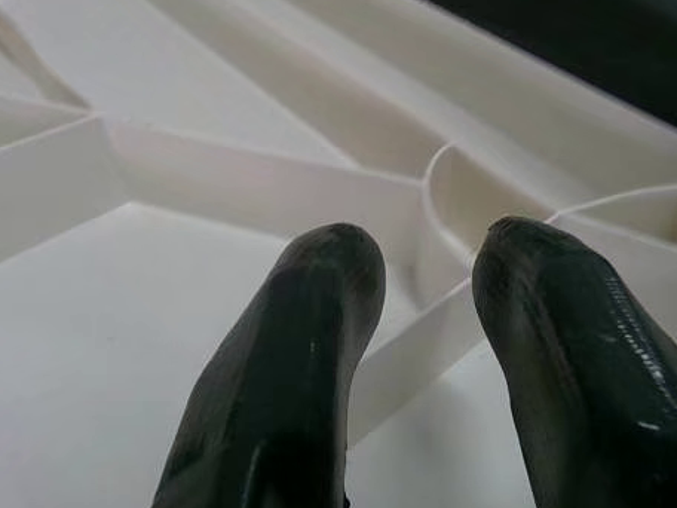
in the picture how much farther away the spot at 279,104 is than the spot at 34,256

56 mm more distance.

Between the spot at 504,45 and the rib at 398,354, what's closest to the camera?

The rib at 398,354, by the look of it.

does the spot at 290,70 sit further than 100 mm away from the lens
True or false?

True.

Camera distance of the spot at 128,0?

The depth is 254 mm.

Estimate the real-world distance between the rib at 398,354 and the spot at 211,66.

Roughly 154 mm.

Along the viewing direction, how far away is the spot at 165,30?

The camera is 238 mm from the spot at 165,30.

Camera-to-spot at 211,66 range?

That's 227 mm.

